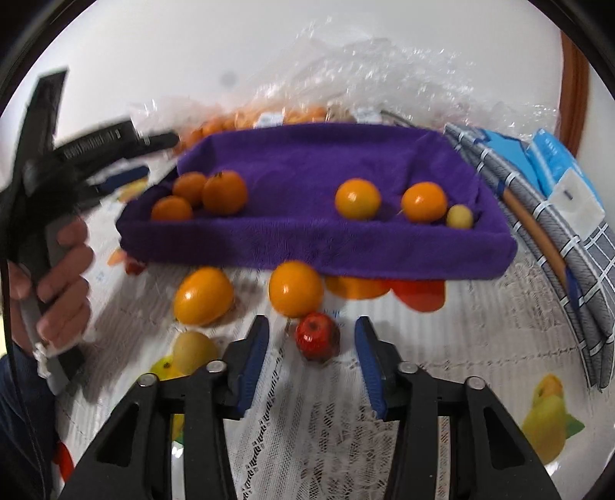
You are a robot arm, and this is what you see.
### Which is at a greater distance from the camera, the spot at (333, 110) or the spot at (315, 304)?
The spot at (333, 110)

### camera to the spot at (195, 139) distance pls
351 millimeters

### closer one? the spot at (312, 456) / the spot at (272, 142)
The spot at (312, 456)

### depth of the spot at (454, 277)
141 millimeters

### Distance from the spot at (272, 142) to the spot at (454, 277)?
269 millimeters

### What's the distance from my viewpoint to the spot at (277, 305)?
128 millimeters

